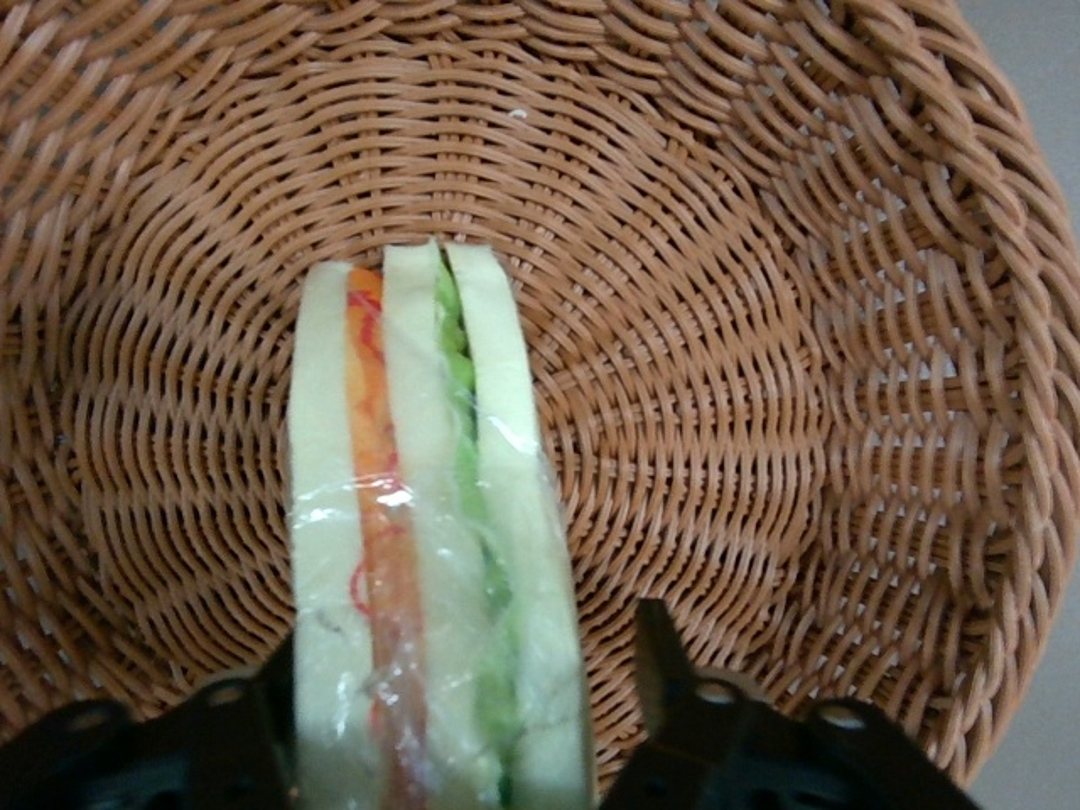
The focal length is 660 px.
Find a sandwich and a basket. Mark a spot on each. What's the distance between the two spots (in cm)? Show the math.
Sandwich: pixel (459, 662), depth ≈ 11.0 cm
Basket: pixel (760, 338), depth ≈ 18.1 cm
Offset across the image ≈ 9.7 cm
Depth offset = 18.1 − 11.0 = 7.1 cm
Distance = √(offset across the image² + depth offset²) = √(9.7² + 7.1²) = 12.0 cm
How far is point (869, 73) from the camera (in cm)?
13.6
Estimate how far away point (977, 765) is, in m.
0.152
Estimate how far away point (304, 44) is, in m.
0.164
